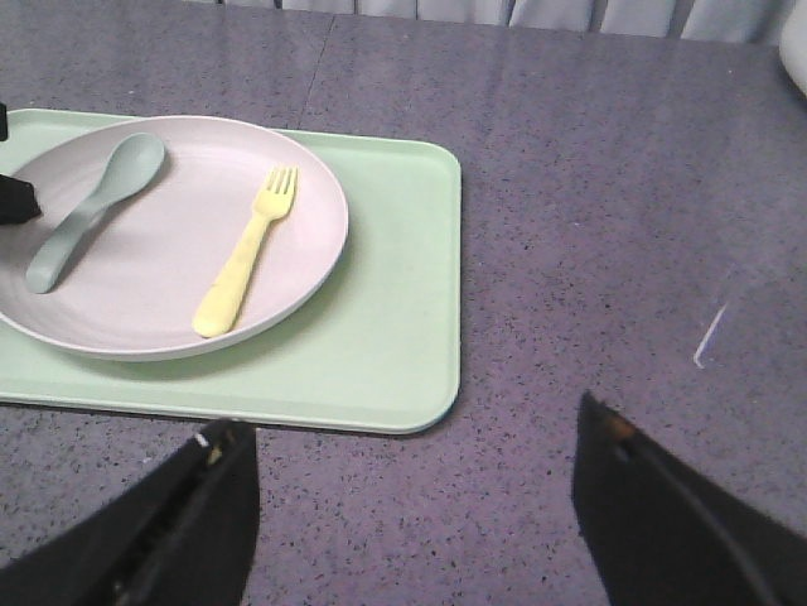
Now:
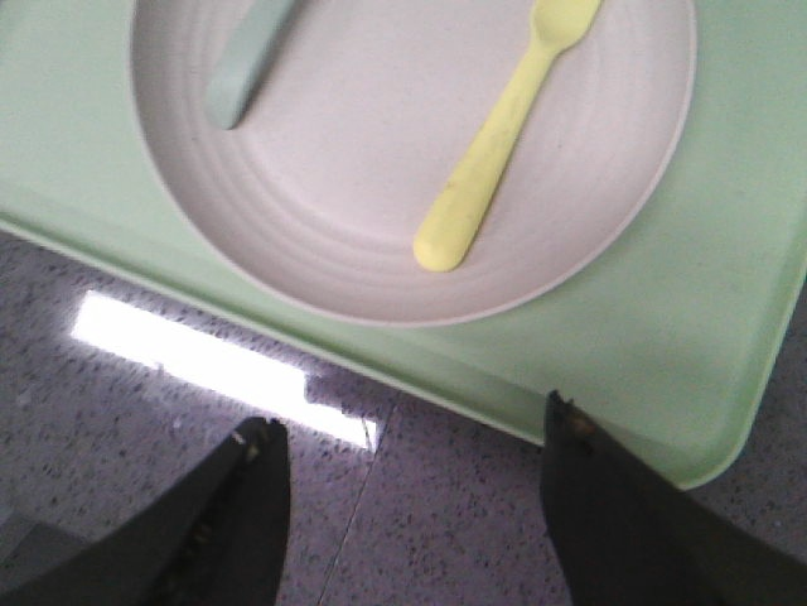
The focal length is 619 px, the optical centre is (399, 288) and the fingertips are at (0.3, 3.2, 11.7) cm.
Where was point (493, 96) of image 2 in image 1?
[234, 242]
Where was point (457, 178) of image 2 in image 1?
[217, 281]
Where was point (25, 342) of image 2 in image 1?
out of view
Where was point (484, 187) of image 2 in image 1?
[238, 283]
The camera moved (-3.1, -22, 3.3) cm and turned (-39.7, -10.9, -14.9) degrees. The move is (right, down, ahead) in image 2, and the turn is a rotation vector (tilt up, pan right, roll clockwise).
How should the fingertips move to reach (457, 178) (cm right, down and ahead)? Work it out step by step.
Match in image 1: (217, 281)
Lens distortion: small
Without the rotation = (217, 281) rotated by (39.7, 10.9, 14.9) degrees = (383, -273)
Shift in y = -273 - 178 = -451 px
Pixels from centre = -273 - 288 = -561 px
Depth = (focal length * move down - pixels from centre * move ahead) / shift = (619 * (-22) - (-561) * 3.3) / (-451) = (-13618 - (-1851.3)) / (-451) = -11766.7 / (-451) = 26.1 cm
Right of the camera = (x - centre x) * depth / focal length = (457 - 399) * 26.1 / 619 = 2.4 cm
Down from the camera = (y - centre y) * depth / focal length = (178 - 288) * 26.1 / 619 = -4.6 cm
From the fingertips = (right, down, depth) - fingertips = (2.4, -4.6, 26.1) - (0.3, 3.2, 11.7) = (2.1, -7.8, 14.4) cm
Between the fingers? no
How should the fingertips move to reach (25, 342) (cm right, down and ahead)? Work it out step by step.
Match in image 1: out of view, so can't triangulate
Depth ~ 27.3 cm
Right of the camera ~ -16.3 cm
Down from the camera ~ 2.4 cm
From the fingertips = (right, down, depth) - fingertips = (-16.3, 2.4, 27.3) - (0.3, 3.2, 11.7) = (-16.6, -0.8, 15.6) cm
Between the fingers? no
